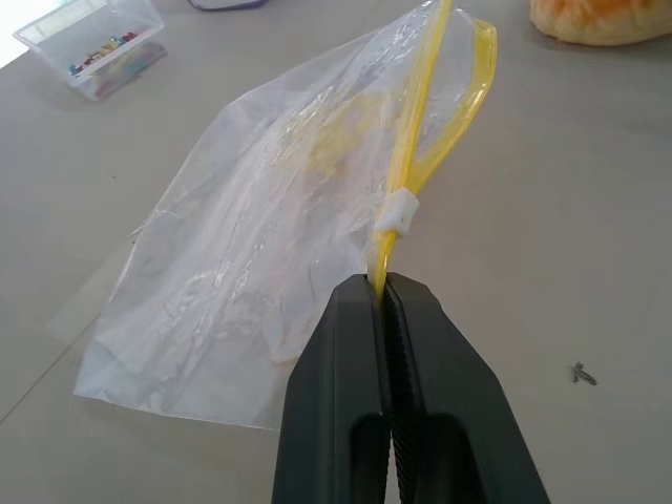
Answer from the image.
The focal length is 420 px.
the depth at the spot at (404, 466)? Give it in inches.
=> 2.7
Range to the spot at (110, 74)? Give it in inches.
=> 14.3
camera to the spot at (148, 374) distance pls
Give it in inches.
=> 7.0
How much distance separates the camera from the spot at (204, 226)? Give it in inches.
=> 8.7
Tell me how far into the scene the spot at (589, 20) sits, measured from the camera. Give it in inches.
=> 9.2
